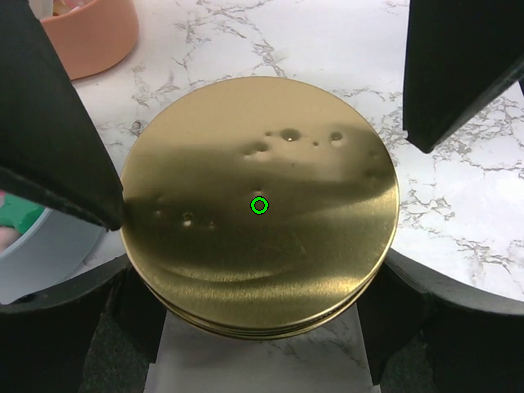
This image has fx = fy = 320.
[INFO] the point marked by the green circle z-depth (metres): 0.089
